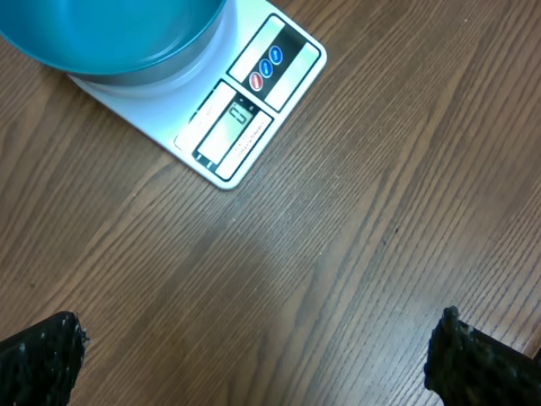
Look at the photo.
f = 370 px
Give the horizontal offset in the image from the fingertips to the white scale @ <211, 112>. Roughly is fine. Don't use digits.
left four centimetres
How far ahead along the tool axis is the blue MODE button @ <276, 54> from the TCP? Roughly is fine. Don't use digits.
twenty-six centimetres
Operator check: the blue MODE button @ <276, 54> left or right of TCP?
right
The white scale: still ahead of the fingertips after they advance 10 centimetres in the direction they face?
yes
